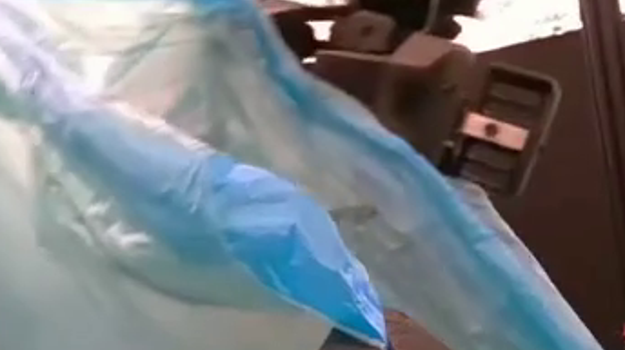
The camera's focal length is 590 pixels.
Q: Not the pixel distance, the real one: how far is the spot at pixel [384, 325] from the blue-green bag at [358, 327], in mm? Digits only.
A: 4
Q: Could you work out the distance between the spot at pixel [607, 13] and the spot at pixel [582, 15], in mm? Digits only.
A: 26
